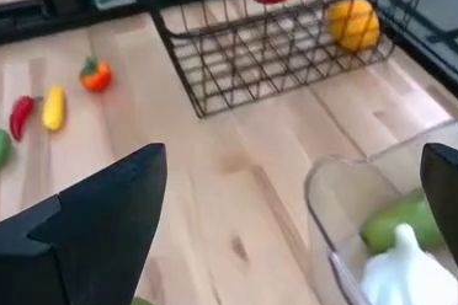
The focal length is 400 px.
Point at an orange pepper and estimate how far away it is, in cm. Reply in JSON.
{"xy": [94, 74], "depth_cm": 41.9}
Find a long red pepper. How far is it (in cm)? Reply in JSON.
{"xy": [24, 105], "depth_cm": 40.2}
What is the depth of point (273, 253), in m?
0.304
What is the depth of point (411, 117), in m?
0.409
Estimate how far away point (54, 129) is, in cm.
39.4
